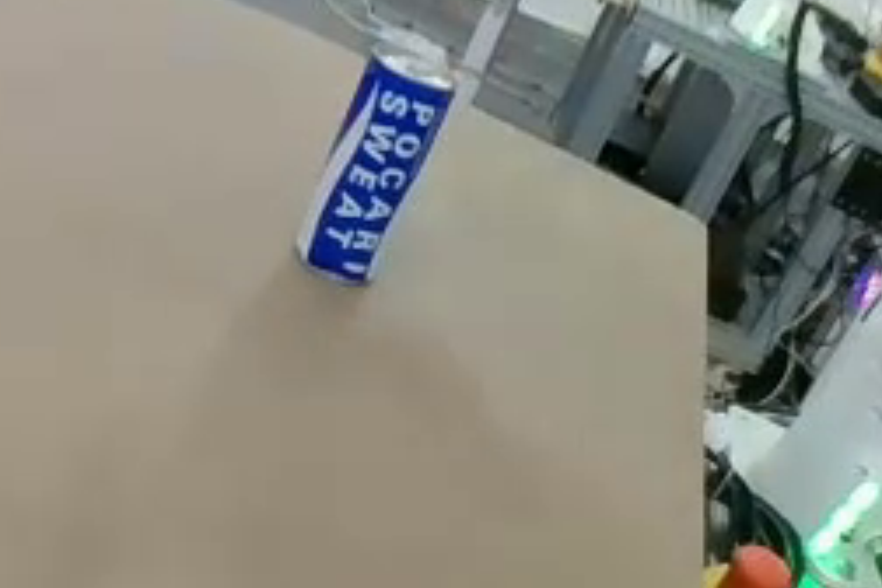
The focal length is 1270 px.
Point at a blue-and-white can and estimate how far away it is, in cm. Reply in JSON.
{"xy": [407, 89], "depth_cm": 68.1}
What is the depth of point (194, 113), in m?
0.82
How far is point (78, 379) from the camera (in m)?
0.56
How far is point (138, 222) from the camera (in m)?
0.69
